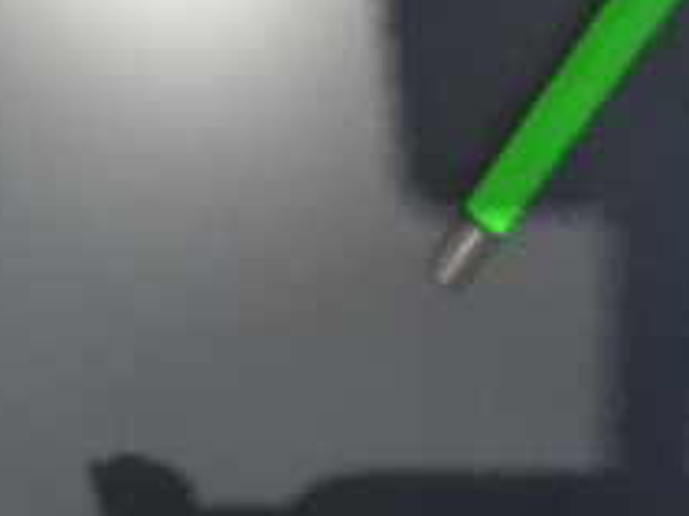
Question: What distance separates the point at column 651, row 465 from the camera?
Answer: 119mm

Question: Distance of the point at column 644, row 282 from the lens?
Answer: 106mm

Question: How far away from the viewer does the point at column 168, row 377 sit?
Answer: 113mm

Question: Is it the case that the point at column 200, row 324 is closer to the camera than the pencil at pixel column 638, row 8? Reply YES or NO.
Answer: NO

